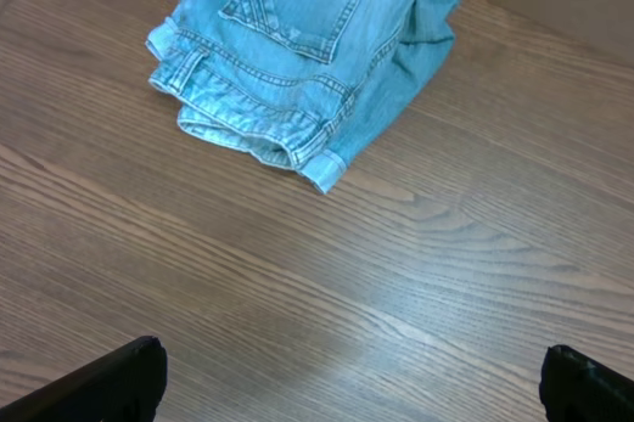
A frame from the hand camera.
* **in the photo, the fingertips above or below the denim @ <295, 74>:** below
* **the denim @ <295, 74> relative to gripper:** left 5.9 centimeters; up 3.0 centimeters; forward 33.2 centimeters
